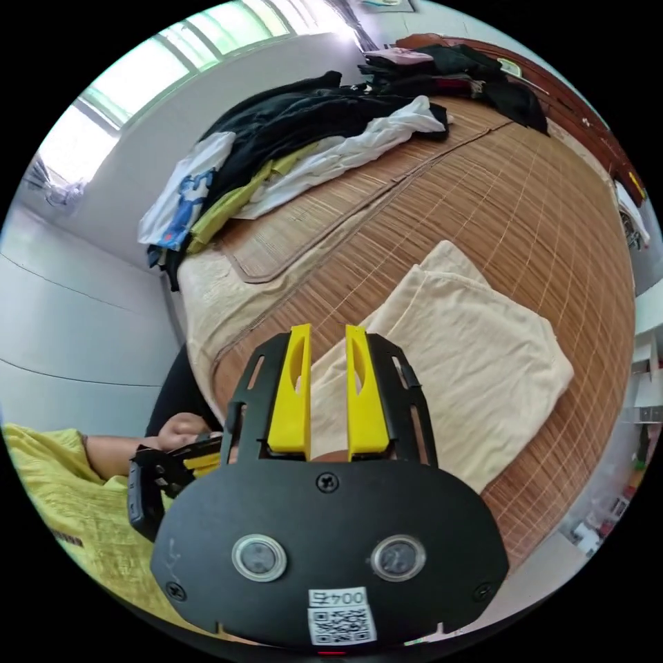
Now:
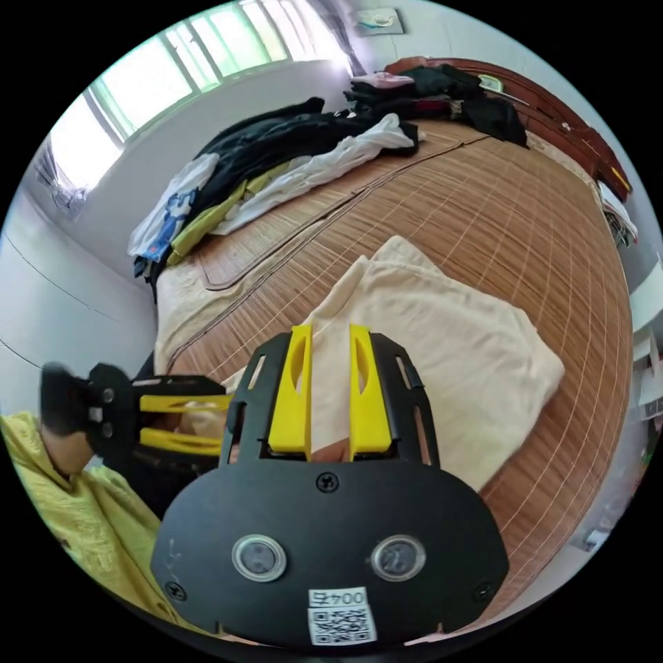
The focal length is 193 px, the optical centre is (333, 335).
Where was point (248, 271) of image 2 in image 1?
[291, 263]
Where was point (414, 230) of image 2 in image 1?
[458, 229]
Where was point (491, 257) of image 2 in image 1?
[524, 263]
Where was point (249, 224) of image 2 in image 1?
[280, 209]
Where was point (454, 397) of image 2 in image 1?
[490, 394]
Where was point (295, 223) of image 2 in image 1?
[335, 211]
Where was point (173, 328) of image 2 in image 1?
[212, 326]
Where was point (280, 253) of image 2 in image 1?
[325, 245]
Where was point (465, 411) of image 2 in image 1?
[498, 406]
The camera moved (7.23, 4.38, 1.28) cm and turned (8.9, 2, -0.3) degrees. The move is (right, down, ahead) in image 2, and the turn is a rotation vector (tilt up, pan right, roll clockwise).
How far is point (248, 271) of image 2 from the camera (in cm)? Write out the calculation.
In image 1: (291, 263)
Lens distortion: too large to triangulate
Depth ~ 33.6 cm
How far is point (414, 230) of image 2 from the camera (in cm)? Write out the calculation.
In image 1: (458, 229)
Lens distortion: too large to triangulate
Depth ~ 29.3 cm
